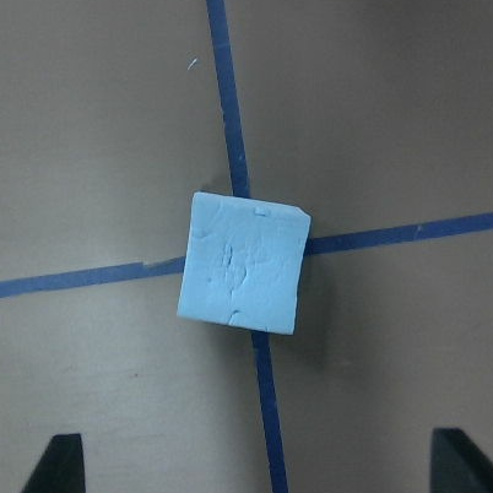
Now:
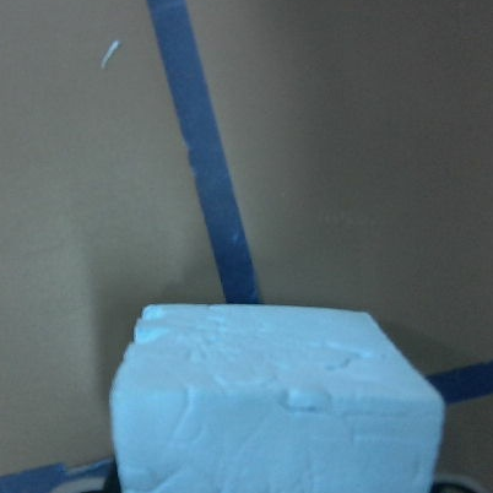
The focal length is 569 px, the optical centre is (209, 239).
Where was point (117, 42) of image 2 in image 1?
[196, 59]
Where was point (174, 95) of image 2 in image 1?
[219, 87]
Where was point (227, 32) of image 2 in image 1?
[247, 61]
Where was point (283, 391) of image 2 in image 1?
[254, 208]
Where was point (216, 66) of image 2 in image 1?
[240, 76]
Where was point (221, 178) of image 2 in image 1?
[237, 129]
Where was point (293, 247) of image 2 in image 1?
[267, 166]
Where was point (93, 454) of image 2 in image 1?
[158, 259]
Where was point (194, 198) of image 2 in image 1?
[223, 137]
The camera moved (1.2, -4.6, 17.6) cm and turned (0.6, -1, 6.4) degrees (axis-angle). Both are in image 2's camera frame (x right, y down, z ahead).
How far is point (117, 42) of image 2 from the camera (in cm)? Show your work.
Same point in image 1: (196, 59)
Lens distortion: small
With the camera's turn undone = (196, 59) rotated by (-0.6, 1, -6.4) degrees = (186, 68)
Parallax in x = 186 − 117 = 69 px
Pixels from centre = 186 − 209 = -23 px
Depth = (focal length × move right − pixels from centre × move ahead) ÷ parallax = (569 × 1.2 − (-23) × 17.6) ÷ 69 = (682.8 − (-404.8)) ÷ 69 = 1087.6 ÷ 69 = 15.8 cm
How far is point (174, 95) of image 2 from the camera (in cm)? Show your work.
Same point in image 1: (219, 87)
Lens distortion: small
With the camera's turn undone = (219, 87) rotated by (-0.6, 1, -6.4) degrees = (212, 93)
Parallax in x = 212 − 174 = 38 px
Pixels from centre = 212 − 209 = 3 px
Depth = (focal length × move right − pixels from centre × move ahead) ÷ parallax = (569 × 1.2 − 3 × 17.6) ÷ 38 = (682.8 − 52.8) ÷ 38 = 630 ÷ 38 = 16.6 cm
